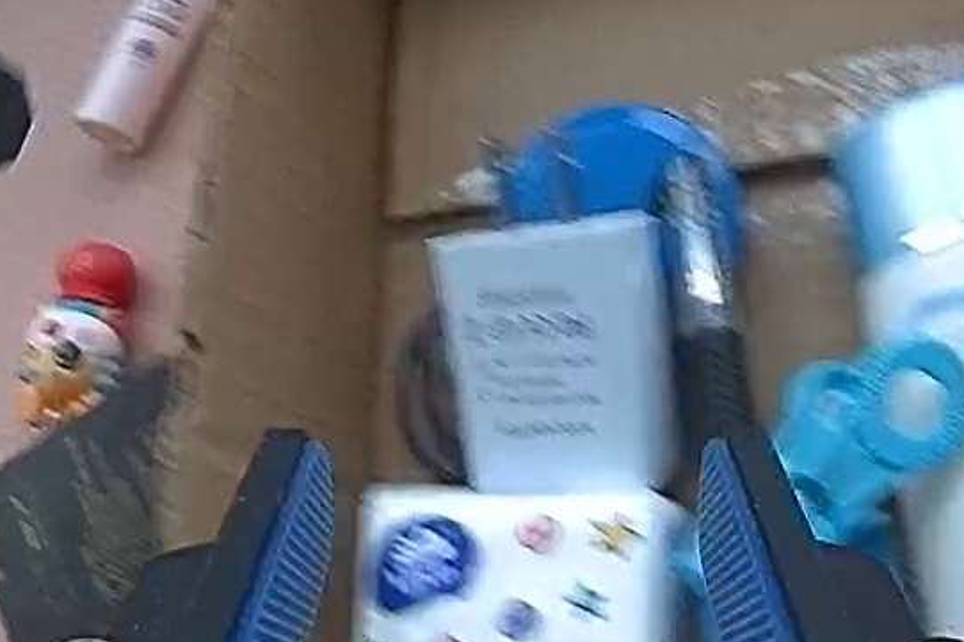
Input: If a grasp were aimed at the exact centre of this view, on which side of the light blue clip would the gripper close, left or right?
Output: left
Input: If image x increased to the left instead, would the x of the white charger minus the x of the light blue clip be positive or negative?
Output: positive
